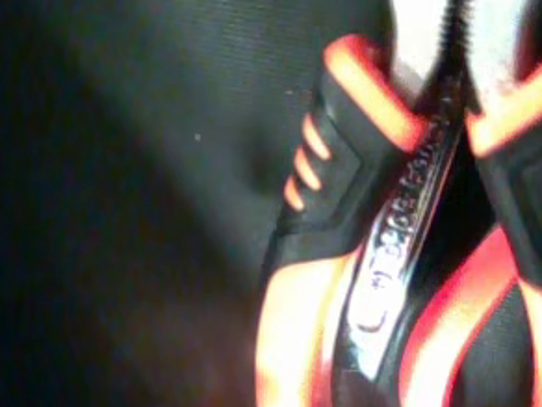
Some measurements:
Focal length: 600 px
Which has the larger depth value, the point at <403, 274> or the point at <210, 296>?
The point at <210, 296> is the farther one.
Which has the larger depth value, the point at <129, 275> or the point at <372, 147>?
The point at <129, 275> is the farther one.
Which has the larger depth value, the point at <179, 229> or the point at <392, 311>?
The point at <179, 229> is the farther one.
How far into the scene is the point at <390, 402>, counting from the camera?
I'd estimate 0.105 m.
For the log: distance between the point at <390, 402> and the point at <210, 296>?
Roughly 0.045 m.
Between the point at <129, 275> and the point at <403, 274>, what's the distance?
Just about 0.065 m.
